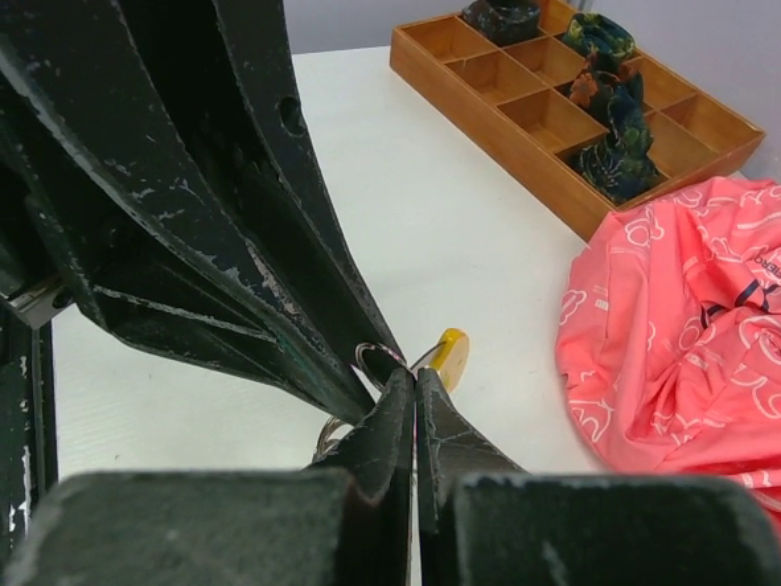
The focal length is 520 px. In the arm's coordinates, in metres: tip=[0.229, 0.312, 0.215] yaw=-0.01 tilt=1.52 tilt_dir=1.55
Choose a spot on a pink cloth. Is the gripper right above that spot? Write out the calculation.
Pink cloth: pixel (701, 351)
Going straight down, the gripper lands at: (371, 545)
Error right in the image ≈ 0.220 m
Error up in the image ≈ 0.117 m
Image right, in the arm's axes = (cos(yaw), sin(yaw)) = (cos(-0.01), sin(-0.01)) = (1.000, -0.010)
Image up, in the arm's axes = (-sin(yaw), cos(yaw)) = (0.010, 1.000)
Move = error right × image right + error up × image up = 0.220 × (1.000, -0.010) + 0.117 × (0.010, 1.000) = (0.221, 0.115) m
Target = tip + move = (0.229, 0.312) + (0.221, 0.115) = (0.450, 0.427) m
Distance to move = √(0.221² + 0.115²) = 0.249 m
Lined up (within 0.02 m)? 0.249 ≥ 0.02, so no
